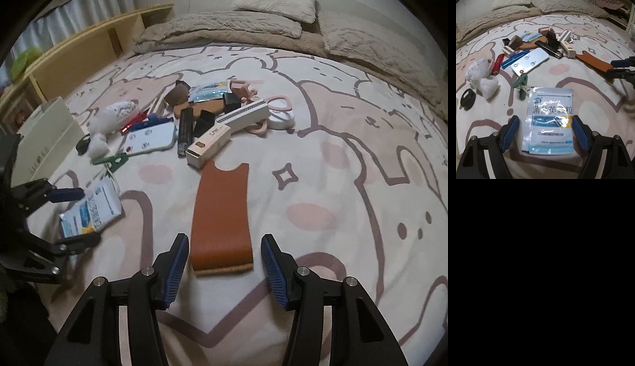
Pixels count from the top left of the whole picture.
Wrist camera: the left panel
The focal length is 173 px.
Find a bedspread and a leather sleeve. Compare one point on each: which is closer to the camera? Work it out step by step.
Bedspread: at (349, 146), depth ≈ 18.6 cm
Leather sleeve: at (221, 219), depth ≈ 13.4 cm
Depths: 13.4 < 18.6
Answer: leather sleeve
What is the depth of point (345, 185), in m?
0.156
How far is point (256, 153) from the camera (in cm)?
18.9
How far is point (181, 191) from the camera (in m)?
0.170
